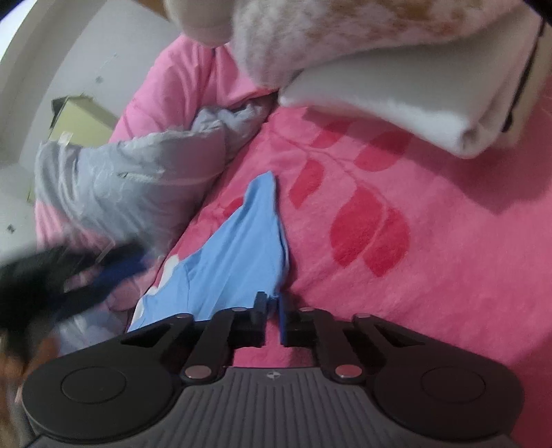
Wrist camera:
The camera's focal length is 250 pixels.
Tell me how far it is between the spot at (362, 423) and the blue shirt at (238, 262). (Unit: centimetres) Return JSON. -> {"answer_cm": 18.4}
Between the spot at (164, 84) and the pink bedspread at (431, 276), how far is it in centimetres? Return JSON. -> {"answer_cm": 52.4}
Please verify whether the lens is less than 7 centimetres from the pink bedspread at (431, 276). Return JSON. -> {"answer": false}
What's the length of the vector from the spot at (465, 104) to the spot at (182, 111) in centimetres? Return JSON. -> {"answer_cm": 48.4}
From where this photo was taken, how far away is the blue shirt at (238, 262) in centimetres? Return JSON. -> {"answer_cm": 21.6}
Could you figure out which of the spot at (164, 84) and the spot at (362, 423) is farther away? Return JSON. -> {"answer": "spot at (164, 84)"}
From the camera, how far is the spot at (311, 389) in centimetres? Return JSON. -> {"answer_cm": 5.2}
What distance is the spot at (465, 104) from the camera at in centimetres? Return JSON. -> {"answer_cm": 6.6}
